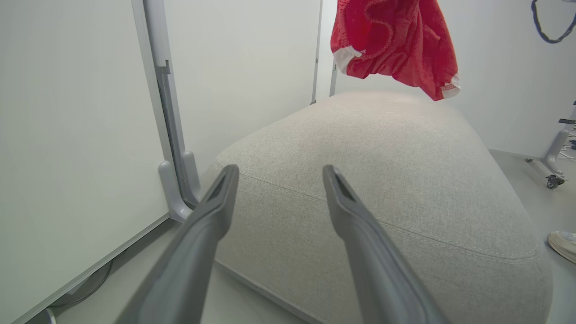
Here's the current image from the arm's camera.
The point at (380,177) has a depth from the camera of 13.2 in.
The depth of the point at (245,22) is 29.8 in.
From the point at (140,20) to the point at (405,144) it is 24.7 in.
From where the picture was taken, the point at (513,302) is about 8.9 in away.
